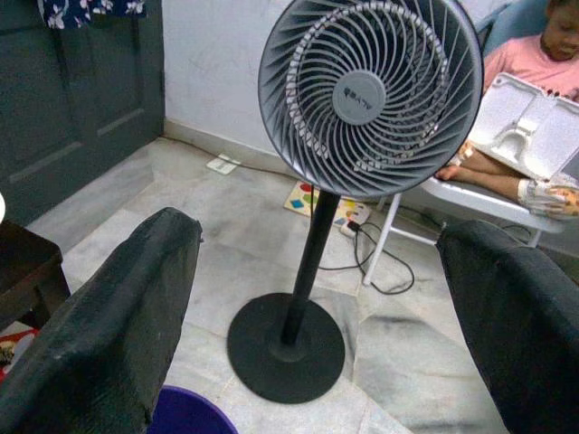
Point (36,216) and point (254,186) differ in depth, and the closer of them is point (36,216).
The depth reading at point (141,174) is 1281 mm.
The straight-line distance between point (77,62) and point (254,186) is 649 mm.
